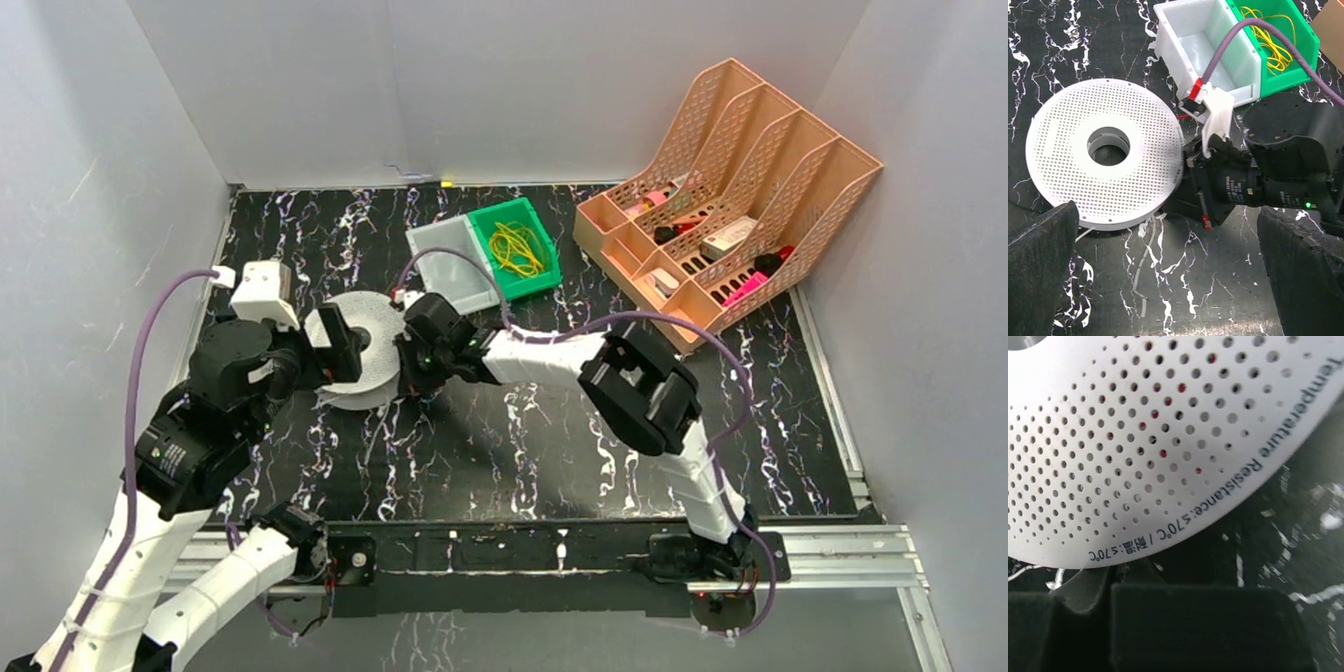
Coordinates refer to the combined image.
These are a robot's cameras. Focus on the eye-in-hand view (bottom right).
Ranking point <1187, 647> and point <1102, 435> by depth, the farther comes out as point <1102, 435>.
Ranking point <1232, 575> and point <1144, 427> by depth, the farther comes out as point <1232, 575>.
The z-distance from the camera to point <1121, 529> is 9 centimeters.
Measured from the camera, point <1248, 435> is 7 centimeters away.
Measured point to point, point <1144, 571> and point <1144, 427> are 4 centimeters apart.
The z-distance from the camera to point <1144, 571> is 9 centimeters.
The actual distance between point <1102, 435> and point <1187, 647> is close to 7 centimeters.
